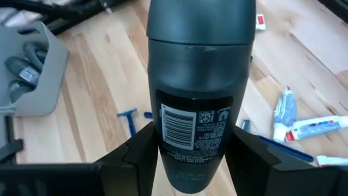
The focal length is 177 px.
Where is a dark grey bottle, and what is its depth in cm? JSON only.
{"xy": [200, 82], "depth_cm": 6.2}
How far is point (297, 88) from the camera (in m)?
0.321
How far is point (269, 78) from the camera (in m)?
0.337
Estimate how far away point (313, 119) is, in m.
0.287
